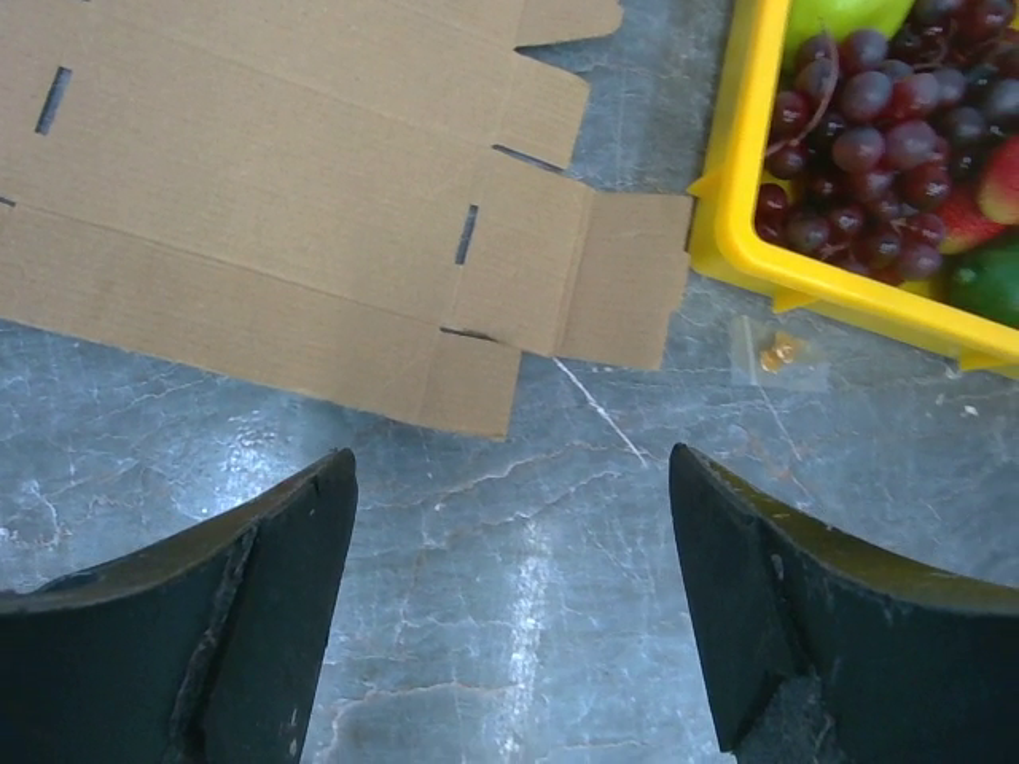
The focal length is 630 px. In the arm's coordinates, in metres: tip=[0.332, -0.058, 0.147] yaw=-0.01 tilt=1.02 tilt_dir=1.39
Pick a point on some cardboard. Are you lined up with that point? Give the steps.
Cardboard: at (245, 183)
Where the gripper would land if it went straight down: (435, 467)
Error right in the image ~ -0.084 m
Error up in the image ~ 0.121 m
Image right, in the arm's axes = (cos(yaw), sin(yaw)) = (cos(-0.01), sin(-0.01)) = (1.000, -0.010)
Image up, in the arm's axes = (-sin(yaw), cos(yaw)) = (0.010, 1.000)
Move = error right * image right + error up * image up = -0.084 * (1.000, -0.010) + 0.121 * (0.010, 1.000) = (-0.083, 0.122) m
New position = tip + move = (0.332, -0.058) + (-0.083, 0.122) = (0.249, 0.064) m
Length of the move = sqrt((-0.083)**2 + 0.122**2) = 0.148 m
Lined up (within 0.02 m)? 0.148 >= 0.02, so no
